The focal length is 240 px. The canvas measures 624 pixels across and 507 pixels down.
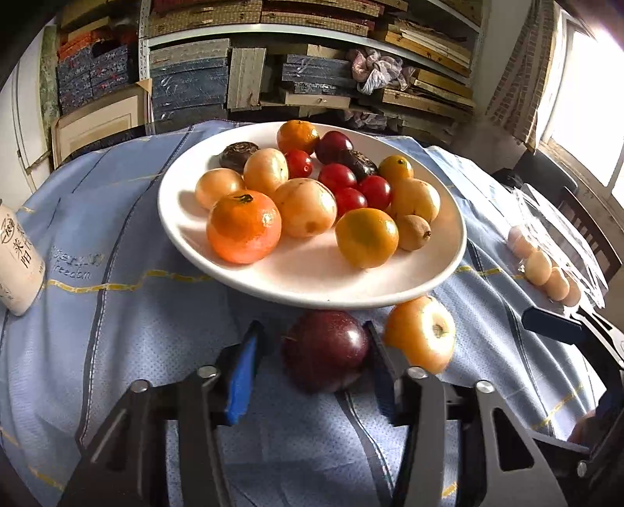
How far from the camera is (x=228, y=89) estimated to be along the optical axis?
889mm

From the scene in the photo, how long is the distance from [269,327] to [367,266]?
7.0cm

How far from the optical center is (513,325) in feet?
0.493

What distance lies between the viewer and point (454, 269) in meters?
0.132

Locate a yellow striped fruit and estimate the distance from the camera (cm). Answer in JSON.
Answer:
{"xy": [423, 334], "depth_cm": 10.4}

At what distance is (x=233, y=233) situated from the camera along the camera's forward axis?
0.120 m

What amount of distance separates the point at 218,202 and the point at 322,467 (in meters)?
0.149

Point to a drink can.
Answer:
(18, 261)

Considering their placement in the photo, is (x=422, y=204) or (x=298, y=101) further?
(x=298, y=101)

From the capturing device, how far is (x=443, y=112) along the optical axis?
42.28 inches

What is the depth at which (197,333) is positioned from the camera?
119 millimetres

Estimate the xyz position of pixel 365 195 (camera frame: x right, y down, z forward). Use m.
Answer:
(0.042, -0.057, 0.185)

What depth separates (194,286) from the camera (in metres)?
0.137

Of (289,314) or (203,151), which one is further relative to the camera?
(203,151)

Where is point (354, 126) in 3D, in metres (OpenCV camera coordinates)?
(0.235, -0.786, 1.186)

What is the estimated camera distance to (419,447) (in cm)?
4.3

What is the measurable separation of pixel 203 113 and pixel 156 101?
271mm

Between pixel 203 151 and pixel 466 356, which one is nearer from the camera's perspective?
pixel 466 356

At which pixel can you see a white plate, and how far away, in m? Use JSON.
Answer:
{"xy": [449, 250], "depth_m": 0.153}

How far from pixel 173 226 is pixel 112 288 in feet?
0.232

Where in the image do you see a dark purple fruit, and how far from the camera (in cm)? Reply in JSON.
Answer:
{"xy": [326, 349], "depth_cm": 9.1}
